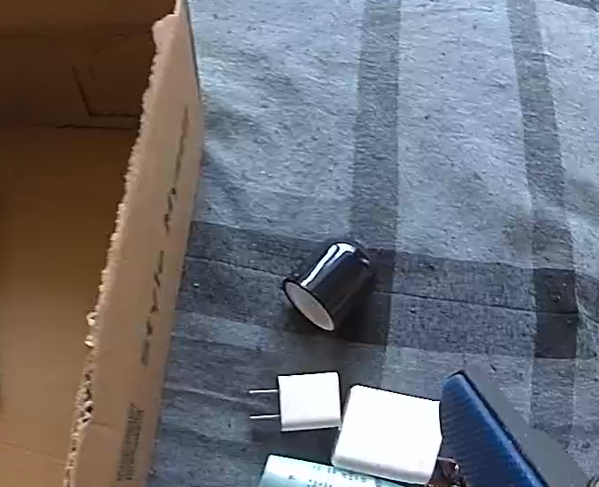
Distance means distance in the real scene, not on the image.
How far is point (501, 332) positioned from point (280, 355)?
0.411 ft

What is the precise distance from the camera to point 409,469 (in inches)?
9.82

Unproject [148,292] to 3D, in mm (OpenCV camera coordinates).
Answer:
(-61, 20, 220)

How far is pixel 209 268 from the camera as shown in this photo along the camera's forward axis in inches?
11.80

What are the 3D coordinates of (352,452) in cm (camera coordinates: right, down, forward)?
(2.8, 10.0, 25.2)

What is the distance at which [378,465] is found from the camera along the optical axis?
250 millimetres

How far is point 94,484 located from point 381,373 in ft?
0.538

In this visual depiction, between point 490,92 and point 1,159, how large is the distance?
332mm

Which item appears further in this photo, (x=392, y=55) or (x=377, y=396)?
(x=392, y=55)

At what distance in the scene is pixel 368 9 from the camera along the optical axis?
0.380m

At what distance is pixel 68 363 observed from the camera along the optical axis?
0.893 ft

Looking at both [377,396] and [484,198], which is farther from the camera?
[484,198]

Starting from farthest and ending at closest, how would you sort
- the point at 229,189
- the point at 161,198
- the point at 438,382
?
the point at 229,189 → the point at 438,382 → the point at 161,198

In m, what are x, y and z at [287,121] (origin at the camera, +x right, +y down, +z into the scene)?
(-0.007, -0.076, 0.339)

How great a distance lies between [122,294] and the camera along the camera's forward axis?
0.606 ft

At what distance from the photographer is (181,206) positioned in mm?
273

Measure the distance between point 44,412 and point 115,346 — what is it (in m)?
0.120

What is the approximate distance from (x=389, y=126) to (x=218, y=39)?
132 millimetres

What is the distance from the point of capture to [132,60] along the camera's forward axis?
0.273m

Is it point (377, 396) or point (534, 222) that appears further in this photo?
point (534, 222)

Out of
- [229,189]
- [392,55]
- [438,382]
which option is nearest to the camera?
[438,382]

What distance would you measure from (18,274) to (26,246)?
0.058 feet

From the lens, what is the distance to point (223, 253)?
0.303m
